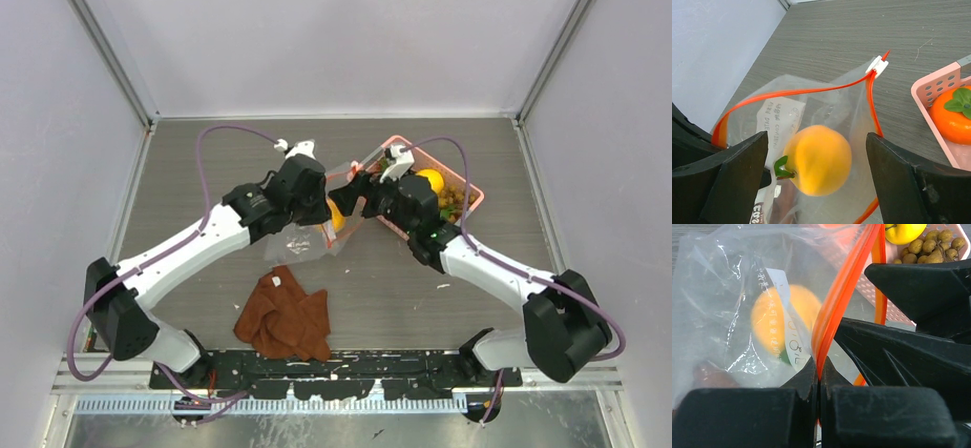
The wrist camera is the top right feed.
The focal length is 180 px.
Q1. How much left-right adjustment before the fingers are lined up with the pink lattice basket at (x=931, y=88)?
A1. 16 cm right.

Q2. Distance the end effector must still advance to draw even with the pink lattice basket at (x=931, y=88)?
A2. 11 cm.

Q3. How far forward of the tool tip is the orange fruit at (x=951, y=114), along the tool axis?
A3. 6 cm.

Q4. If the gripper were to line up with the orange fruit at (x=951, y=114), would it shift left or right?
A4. Right.

